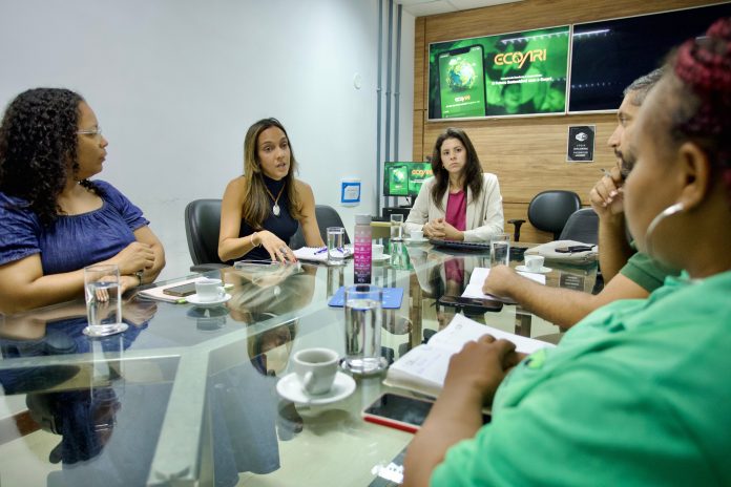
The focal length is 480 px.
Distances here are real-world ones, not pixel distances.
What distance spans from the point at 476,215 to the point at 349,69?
2.15 m

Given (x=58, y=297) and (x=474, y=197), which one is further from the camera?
(x=474, y=197)

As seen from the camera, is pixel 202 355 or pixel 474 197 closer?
pixel 202 355

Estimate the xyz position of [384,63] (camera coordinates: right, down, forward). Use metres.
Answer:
(0.20, -1.88, 4.99)

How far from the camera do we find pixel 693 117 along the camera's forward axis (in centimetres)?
46

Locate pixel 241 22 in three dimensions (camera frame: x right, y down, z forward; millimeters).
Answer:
(-877, -1558, 3367)

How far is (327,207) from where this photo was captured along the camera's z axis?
129 inches

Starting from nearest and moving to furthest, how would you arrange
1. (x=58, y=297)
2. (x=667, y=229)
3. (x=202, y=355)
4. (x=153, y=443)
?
(x=667, y=229) → (x=153, y=443) → (x=202, y=355) → (x=58, y=297)

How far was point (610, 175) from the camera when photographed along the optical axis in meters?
1.67

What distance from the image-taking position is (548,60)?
465 cm

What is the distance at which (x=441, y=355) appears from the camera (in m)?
0.92

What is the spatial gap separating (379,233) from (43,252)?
3.03 m

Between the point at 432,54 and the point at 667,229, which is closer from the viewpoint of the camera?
the point at 667,229

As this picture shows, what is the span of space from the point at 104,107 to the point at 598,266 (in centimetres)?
260

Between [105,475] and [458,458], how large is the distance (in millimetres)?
831

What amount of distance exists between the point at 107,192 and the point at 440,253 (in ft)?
4.84

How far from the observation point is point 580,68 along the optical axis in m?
4.52

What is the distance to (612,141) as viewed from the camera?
160cm

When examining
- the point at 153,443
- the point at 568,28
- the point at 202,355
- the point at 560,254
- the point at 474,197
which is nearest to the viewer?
the point at 153,443

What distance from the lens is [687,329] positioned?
43cm

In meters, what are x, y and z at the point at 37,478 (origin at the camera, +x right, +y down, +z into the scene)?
(-0.73, 0.52, 1.07)

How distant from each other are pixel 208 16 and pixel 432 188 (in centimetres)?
187

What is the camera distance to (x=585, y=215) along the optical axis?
2.72 metres
